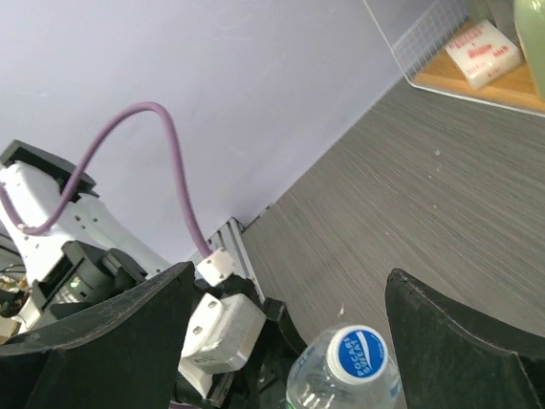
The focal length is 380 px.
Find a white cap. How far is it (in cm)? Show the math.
Position in the image: (358, 355)
Endpoints: (327, 355), (387, 355)
Size in pixels = 387 - 327 = 60 px
True size ~ 3.3 cm
Depth = focal length * true size / size in pixels = 380 * 3.3 / 60 = 20.9 cm
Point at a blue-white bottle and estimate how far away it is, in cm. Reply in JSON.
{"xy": [343, 382], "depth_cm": 20.1}
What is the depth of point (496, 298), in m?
0.385
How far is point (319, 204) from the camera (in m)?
0.655
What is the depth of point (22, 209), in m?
0.382
